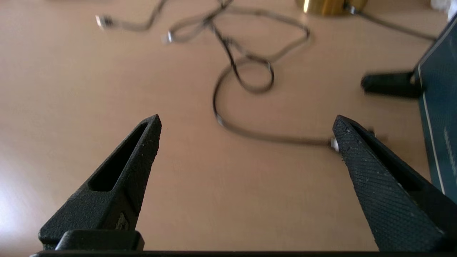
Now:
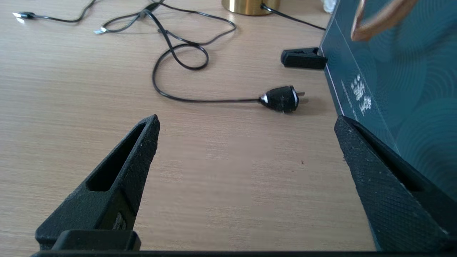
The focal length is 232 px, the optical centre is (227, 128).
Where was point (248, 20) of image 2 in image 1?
[325, 25]
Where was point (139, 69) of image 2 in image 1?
[201, 87]
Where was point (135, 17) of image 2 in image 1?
[200, 21]
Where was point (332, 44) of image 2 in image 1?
[438, 71]
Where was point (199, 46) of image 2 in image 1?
[265, 62]
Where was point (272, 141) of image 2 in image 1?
[338, 199]
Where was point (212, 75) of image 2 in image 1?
[277, 101]
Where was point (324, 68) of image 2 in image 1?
[419, 99]
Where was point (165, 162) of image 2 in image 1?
[218, 208]
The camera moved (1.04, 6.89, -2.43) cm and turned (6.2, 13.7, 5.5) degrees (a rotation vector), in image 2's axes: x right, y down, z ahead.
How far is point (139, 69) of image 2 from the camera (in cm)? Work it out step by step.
In image 1: (201, 87)
Lens distortion: small
With the camera's turn undone = (201, 87) rotated by (-6.2, -13.7, -5.5) degrees = (140, 116)
Parallax in y = 116 − 69 = 47 px
Pixels from centre = 116 − 128 = -12 px
Depth = (focal length × move down − pixels from centre × move ahead) / parallax = (232 × 6.89 − (-12) × (-2.43)) / 47 = (1598.48 − 29.16) / 47 = 1569.32 / 47 = 33.4 cm
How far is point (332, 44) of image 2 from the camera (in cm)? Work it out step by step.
In image 1: (438, 71)
Lens distortion: small
With the camera's turn undone = (438, 71) rotated by (-6.2, -13.7, -5.5) degrees = (346, 90)
Parallax in y = 90 − 44 = 46 px
Pixels from centre = 90 − 128 = -38 px
Depth = (focal length × move down − pixels from centre × move ahead) / parallax = (232 × 6.89 − (-38) × (-2.43)) / 46 = (1598.48 − 92.34) / 46 = 1506.14 / 46 = 32.7 cm
